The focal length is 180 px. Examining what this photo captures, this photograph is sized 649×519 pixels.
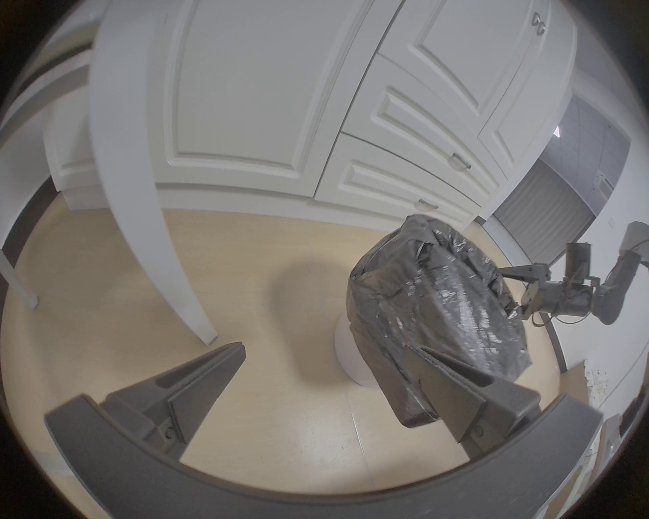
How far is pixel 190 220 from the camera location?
366mm

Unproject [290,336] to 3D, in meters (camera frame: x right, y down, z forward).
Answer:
(-0.060, 0.135, 0.294)

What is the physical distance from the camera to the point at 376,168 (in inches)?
16.23

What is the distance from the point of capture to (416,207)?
0.559 m

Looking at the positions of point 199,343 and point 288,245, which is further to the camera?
point 288,245

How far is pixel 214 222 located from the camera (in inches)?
15.39

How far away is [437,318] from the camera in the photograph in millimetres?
112

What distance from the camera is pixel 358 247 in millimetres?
523

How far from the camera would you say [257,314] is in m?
0.297

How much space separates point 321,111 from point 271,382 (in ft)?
1.618

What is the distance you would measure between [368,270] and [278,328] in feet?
0.682

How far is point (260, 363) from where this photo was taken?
248 mm

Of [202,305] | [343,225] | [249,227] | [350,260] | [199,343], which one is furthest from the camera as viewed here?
[343,225]

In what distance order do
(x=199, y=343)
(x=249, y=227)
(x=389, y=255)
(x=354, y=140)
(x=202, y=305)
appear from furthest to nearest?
(x=249, y=227) > (x=354, y=140) > (x=202, y=305) > (x=199, y=343) > (x=389, y=255)

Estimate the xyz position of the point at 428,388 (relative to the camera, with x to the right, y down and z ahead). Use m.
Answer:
(0.048, 0.060, 0.062)

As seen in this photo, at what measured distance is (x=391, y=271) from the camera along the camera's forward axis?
147 millimetres

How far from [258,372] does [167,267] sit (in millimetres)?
223

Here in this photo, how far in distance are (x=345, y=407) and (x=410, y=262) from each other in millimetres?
272

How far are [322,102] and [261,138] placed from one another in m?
0.138

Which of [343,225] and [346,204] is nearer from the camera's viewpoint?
[346,204]

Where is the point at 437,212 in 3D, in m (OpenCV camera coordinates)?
(0.445, -0.187, 0.601)

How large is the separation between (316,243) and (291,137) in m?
0.265

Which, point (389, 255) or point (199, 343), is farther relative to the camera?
point (199, 343)
